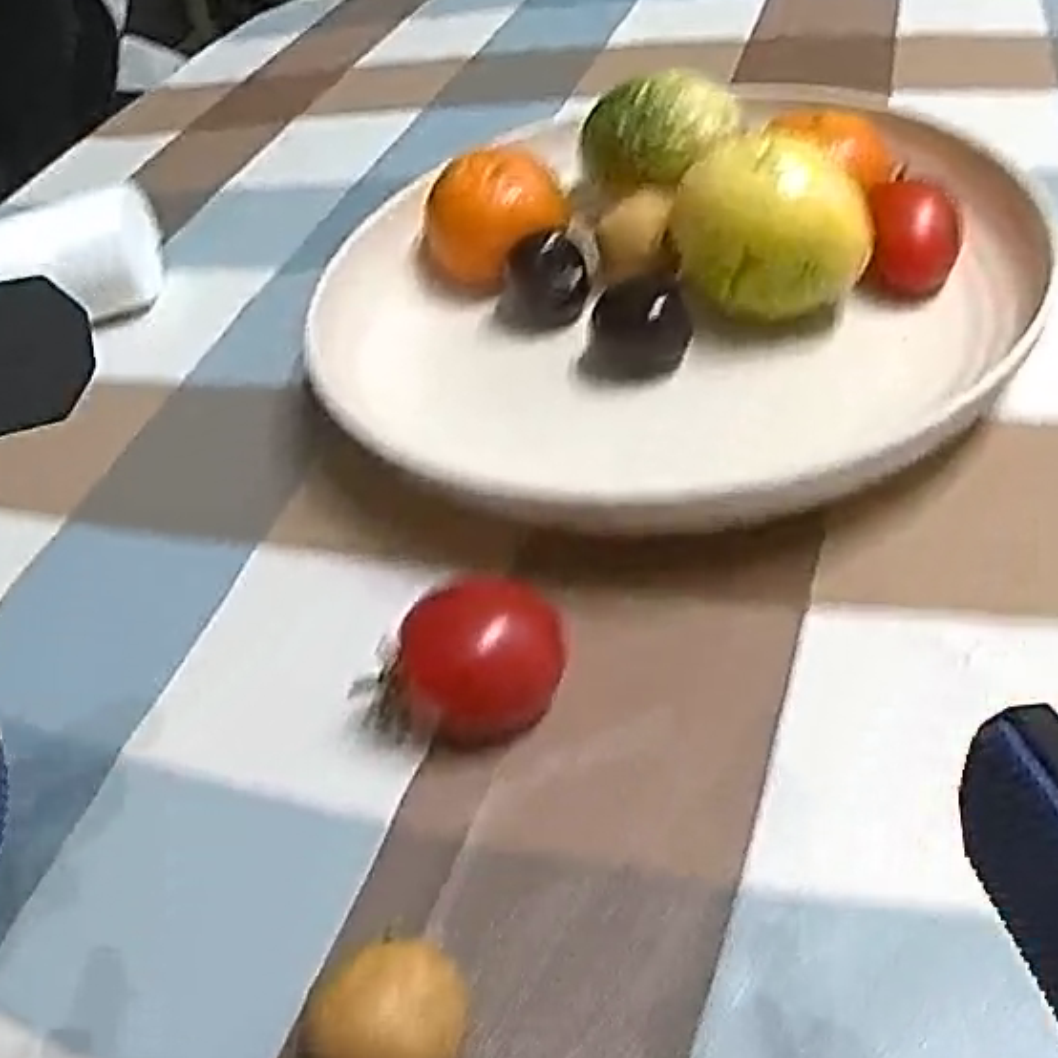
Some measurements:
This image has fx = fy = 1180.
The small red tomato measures 3.3 cm across.
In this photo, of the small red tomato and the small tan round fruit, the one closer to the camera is the small tan round fruit.
